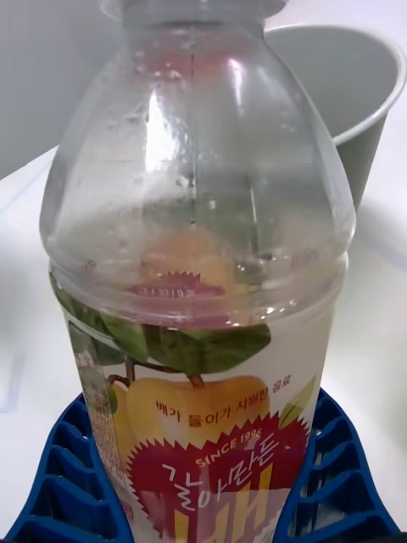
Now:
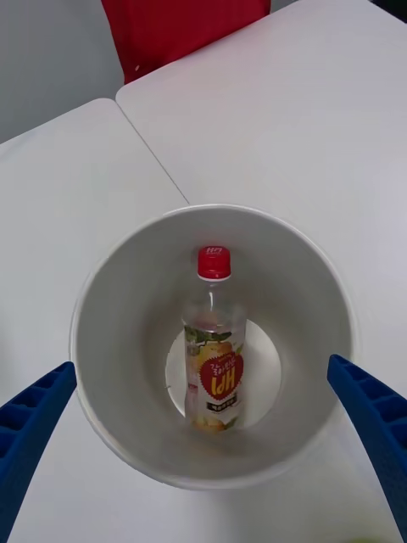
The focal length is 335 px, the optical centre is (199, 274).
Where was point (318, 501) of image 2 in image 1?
out of view
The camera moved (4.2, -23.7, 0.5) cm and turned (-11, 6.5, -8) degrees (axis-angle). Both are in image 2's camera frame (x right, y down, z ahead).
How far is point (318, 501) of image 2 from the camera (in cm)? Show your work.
Match in image 1: out of view, so can't triangulate
Depth by eye: about 37.5 cm
